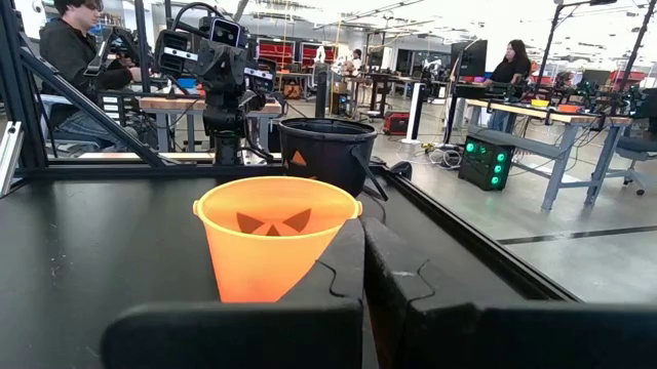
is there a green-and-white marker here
No.
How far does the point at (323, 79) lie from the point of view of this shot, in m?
4.16 m, roughly.
